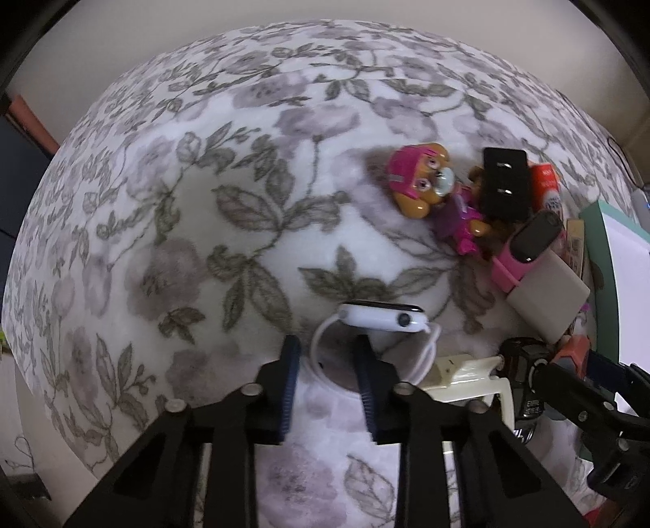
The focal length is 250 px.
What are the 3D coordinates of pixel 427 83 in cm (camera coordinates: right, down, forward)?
(10.1, -19.0, 17.1)

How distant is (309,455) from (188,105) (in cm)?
32.4

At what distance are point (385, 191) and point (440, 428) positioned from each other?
0.131 m

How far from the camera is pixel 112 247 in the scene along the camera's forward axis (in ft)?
0.492

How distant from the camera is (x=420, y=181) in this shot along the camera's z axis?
0.391 ft

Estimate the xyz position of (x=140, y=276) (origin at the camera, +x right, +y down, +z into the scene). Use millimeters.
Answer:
(-128, -2, 141)

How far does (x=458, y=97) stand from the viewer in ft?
0.546

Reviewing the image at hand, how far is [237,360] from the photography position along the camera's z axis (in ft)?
0.406

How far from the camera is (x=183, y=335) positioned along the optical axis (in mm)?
129

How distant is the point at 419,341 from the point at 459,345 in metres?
0.032

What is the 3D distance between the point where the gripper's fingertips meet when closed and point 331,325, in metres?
0.013

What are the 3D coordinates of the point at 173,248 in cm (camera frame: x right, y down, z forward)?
(-10.0, -2.1, 14.4)

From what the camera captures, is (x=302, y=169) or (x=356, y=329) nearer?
(x=356, y=329)

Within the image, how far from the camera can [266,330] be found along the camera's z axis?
0.127m

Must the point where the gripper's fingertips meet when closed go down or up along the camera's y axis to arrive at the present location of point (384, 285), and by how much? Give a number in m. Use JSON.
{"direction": "up", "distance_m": 0.031}

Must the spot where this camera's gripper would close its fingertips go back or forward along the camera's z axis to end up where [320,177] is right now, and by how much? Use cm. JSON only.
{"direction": "forward", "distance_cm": 1.9}

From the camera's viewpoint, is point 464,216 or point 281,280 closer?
point 464,216

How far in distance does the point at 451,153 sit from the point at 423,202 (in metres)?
0.070

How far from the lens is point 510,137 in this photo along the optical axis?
6.12 inches

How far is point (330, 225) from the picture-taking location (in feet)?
0.460

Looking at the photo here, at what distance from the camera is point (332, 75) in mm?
183

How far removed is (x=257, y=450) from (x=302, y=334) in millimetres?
72

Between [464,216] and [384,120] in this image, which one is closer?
[464,216]

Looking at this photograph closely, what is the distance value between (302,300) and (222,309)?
0.046 m

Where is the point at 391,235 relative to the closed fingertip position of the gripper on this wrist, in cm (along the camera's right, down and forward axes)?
(3.8, -6.0, 0.6)

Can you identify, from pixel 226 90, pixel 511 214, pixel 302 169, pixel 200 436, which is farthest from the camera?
pixel 226 90

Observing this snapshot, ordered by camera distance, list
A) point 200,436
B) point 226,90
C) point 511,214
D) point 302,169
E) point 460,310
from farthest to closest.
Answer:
point 226,90 > point 302,169 > point 460,310 > point 511,214 > point 200,436
